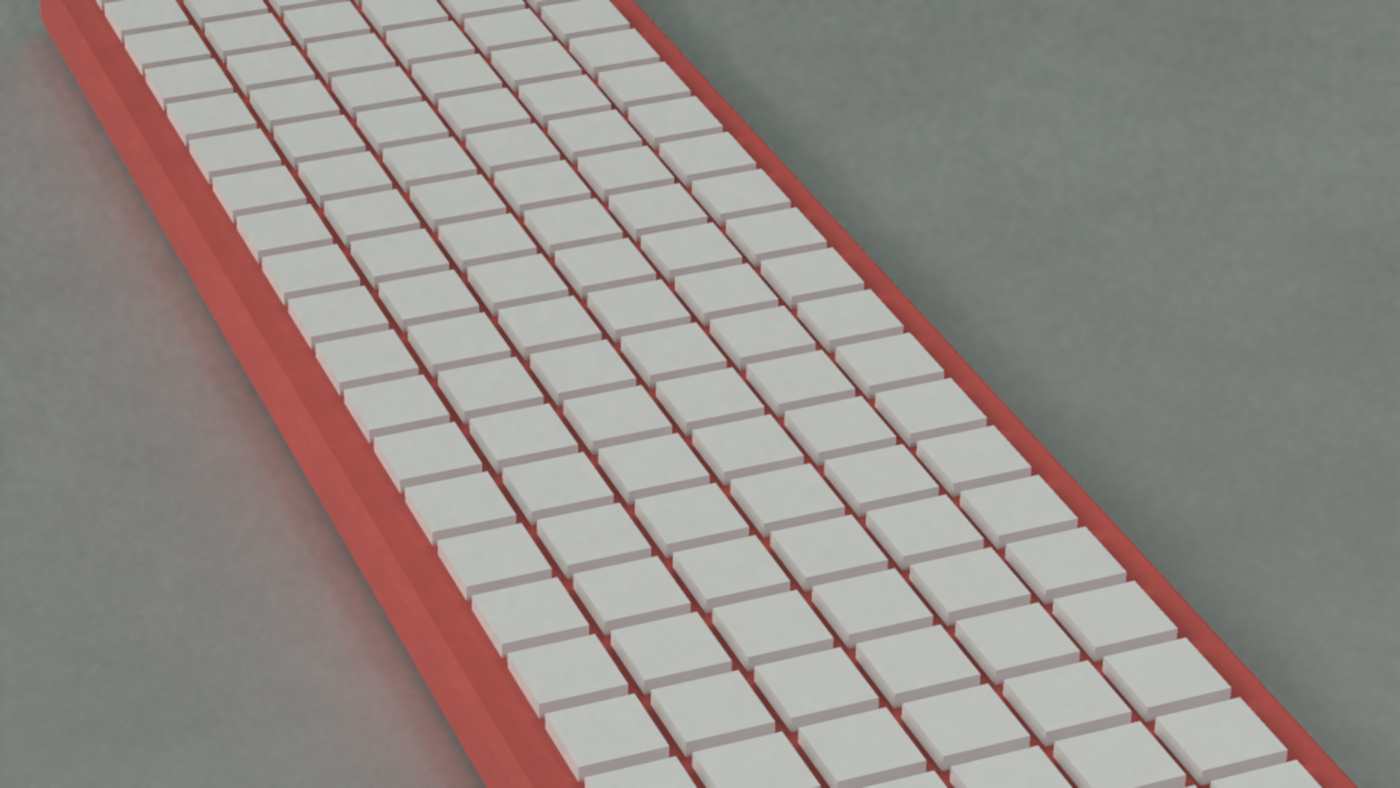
Where along the depth axis is the keyboard near (645, 417), counting from the camera in cm? Round it. Leave out the unit. 69
Where along the depth axis is the surface at (342, 764), counting from the camera in cm? Round it. Leave out the unit. 62
Where along the depth axis is the surface at (834, 570), counting from the camera in cm? Round it. Leave out the unit. 65
Where along the depth axis is the surface at (1300, 441), counting from the camera in cm? Round it. Leave out the unit. 72
Where along the depth axis is the surface at (858, 785), counting from the camera in cm? Round it. Leave out the unit. 59
Where along the depth axis is the surface at (158, 145), counting from the camera in cm? Round it. Leave out the unit. 79
